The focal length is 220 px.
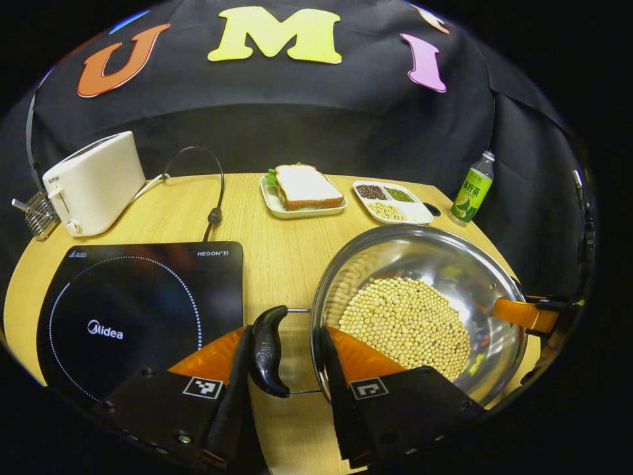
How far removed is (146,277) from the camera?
0.512ft

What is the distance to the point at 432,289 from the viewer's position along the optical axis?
0.788 ft

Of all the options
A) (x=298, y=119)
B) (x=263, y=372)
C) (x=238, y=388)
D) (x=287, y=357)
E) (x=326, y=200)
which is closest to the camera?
(x=238, y=388)

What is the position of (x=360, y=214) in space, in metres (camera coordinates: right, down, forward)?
(0.082, -0.048, 0.384)

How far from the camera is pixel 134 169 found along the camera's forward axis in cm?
29.4

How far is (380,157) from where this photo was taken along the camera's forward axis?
0.581 m

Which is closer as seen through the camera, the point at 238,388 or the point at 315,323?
the point at 238,388

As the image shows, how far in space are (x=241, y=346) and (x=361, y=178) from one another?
0.506 meters

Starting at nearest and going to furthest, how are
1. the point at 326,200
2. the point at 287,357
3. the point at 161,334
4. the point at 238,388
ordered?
the point at 238,388 < the point at 161,334 < the point at 287,357 < the point at 326,200

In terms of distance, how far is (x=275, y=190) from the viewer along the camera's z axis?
0.381 meters

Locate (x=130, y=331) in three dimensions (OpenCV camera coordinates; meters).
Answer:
(-0.157, 0.093, 0.110)

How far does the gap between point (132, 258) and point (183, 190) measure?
253 millimetres

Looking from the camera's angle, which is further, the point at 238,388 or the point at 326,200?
the point at 326,200

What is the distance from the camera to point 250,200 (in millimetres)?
367

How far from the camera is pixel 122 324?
111 millimetres

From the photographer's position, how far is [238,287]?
6.96 inches

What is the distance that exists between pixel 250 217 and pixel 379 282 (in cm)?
22.5

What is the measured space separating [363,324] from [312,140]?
1.685ft

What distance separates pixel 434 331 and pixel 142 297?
0.309 metres

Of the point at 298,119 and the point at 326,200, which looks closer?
the point at 326,200

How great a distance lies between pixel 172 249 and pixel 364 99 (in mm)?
597

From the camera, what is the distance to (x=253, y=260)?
10.11 inches

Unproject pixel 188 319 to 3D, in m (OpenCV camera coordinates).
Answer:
(-0.105, 0.078, 0.139)
